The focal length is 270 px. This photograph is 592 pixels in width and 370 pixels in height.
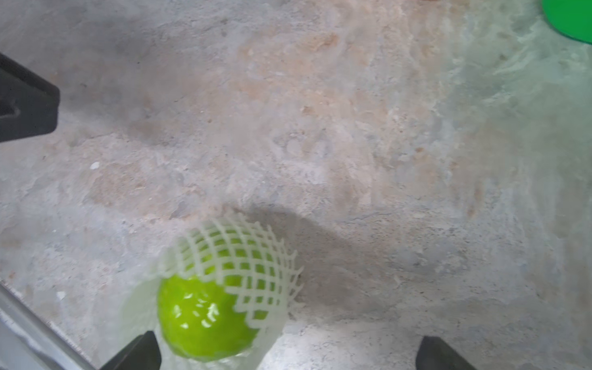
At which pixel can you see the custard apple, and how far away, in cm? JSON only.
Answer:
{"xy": [204, 322], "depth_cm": 13.6}

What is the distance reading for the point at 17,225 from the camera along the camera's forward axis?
0.248m

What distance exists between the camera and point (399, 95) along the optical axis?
0.227m

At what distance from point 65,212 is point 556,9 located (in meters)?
0.426

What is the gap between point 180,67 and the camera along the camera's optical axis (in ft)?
0.851

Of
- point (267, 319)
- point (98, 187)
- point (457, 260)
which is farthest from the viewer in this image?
point (98, 187)

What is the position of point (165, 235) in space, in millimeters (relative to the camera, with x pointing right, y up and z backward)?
(-113, -40, -228)

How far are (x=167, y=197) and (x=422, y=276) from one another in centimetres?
21.4

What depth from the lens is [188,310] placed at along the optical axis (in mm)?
137

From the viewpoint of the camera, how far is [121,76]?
26.6cm

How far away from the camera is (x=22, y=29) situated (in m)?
0.299

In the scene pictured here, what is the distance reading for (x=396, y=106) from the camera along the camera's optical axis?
0.225 metres

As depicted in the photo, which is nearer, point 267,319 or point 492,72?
point 267,319

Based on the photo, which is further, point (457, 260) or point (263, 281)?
point (457, 260)

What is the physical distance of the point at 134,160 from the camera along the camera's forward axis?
246 millimetres

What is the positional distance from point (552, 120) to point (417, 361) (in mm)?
211

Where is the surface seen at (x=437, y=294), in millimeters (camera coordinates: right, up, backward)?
(100, -72, -193)

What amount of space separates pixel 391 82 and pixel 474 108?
6.5cm
